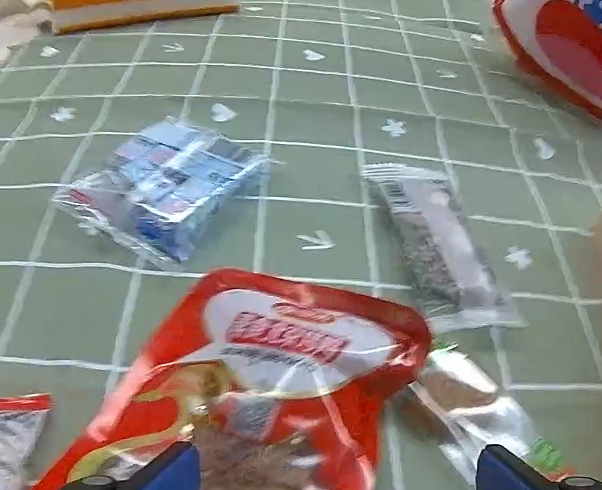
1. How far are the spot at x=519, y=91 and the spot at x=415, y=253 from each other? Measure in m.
0.227 m
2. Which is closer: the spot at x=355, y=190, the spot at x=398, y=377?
the spot at x=398, y=377
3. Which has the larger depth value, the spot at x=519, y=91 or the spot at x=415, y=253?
the spot at x=519, y=91
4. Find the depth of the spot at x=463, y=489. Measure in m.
0.165 m
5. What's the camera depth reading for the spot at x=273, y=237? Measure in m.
0.244 m
